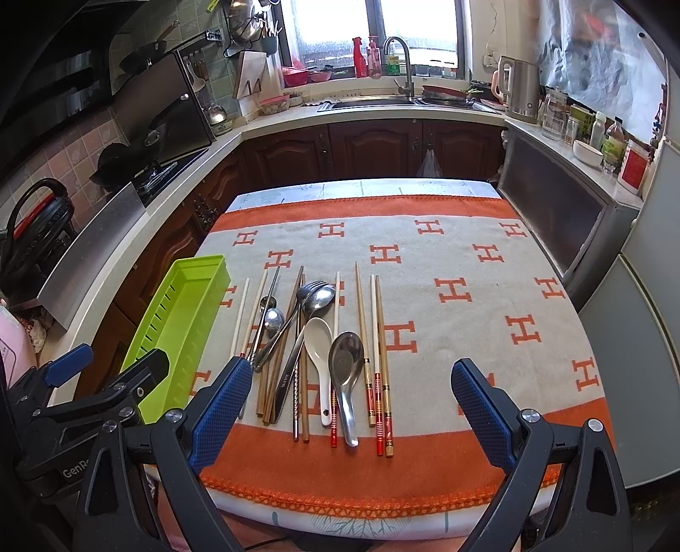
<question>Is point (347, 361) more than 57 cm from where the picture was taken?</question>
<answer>No</answer>
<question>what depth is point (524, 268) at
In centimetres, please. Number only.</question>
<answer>36.2</answer>
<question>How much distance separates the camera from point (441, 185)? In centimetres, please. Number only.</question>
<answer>55.7</answer>
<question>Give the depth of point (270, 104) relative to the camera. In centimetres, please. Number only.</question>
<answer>100.1</answer>
